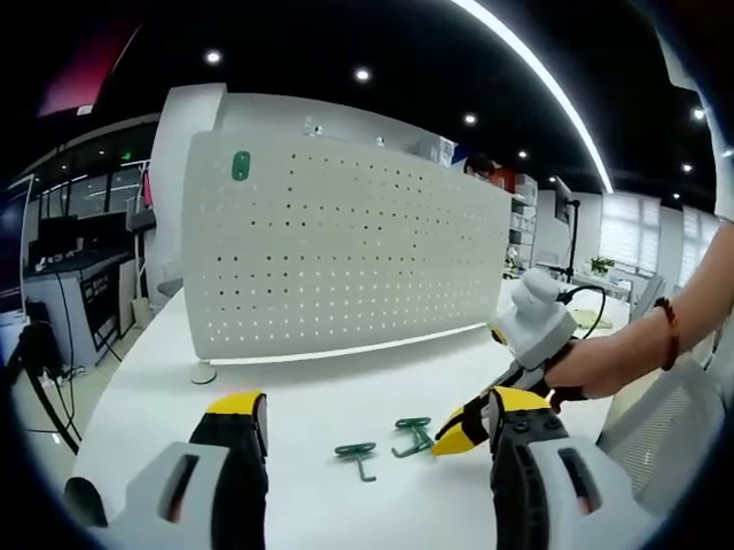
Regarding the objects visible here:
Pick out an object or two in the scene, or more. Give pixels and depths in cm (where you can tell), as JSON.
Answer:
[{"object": "white table", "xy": [310, 395], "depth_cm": 30.9}, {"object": "white pegboard mounting plate", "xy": [344, 258], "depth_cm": 39.2}, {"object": "bead bracelet", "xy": [672, 347]}]

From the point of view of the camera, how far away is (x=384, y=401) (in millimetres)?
314

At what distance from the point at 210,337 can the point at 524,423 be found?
409mm

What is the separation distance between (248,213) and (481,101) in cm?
353.3

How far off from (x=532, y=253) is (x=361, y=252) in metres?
5.076

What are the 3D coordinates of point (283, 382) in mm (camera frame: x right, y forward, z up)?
(-137, 330, -155)

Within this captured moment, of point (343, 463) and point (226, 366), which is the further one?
point (226, 366)

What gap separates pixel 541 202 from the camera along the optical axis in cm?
435.2

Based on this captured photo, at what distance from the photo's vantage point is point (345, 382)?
1.155 ft

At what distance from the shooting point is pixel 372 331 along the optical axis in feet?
1.484

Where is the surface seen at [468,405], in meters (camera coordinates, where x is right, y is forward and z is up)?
(0.106, 0.230, -0.139)

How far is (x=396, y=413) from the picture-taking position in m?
0.290

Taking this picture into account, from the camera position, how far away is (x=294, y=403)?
28.7 centimetres

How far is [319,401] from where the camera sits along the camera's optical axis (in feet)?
0.983

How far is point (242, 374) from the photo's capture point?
0.327 metres

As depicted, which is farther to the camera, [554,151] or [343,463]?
[554,151]

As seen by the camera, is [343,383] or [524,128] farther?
[524,128]

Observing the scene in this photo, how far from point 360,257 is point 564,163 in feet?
17.460
